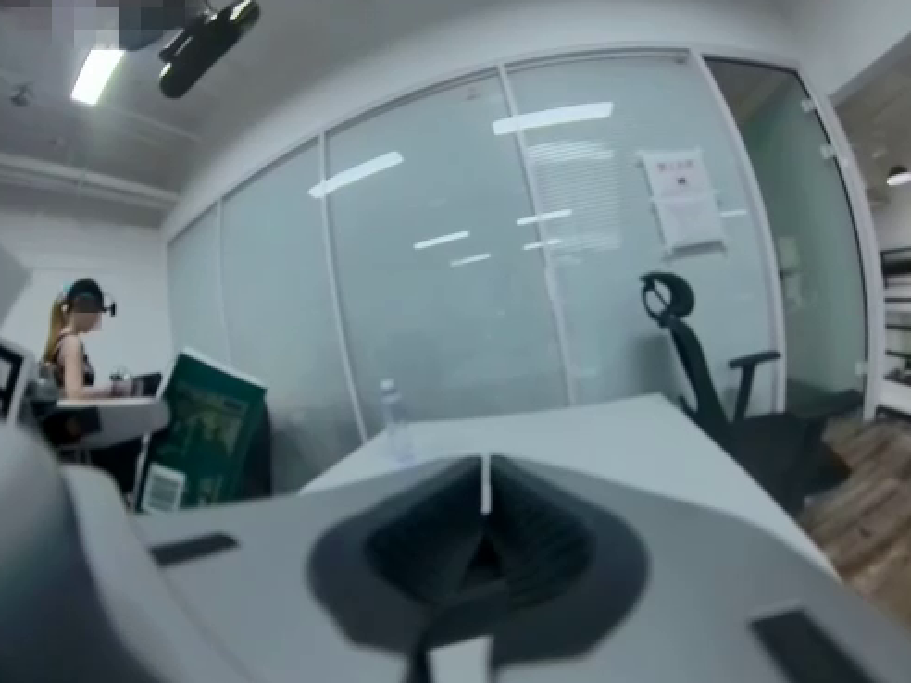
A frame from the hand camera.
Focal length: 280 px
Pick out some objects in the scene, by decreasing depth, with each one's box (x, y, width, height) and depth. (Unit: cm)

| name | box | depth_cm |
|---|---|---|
| white paper sheet | [639, 150, 87, 102] | 102.6 |
| clear plastic bottle | [380, 379, 33, 87] | 71.8 |

